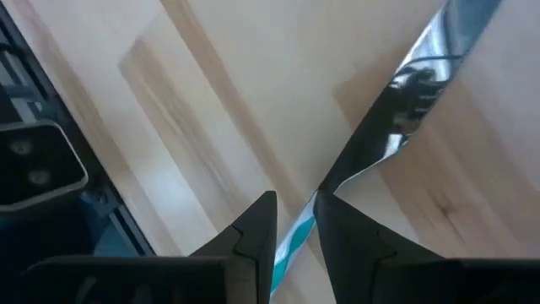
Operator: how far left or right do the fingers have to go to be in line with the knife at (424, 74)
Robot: Right: 1.6 in.
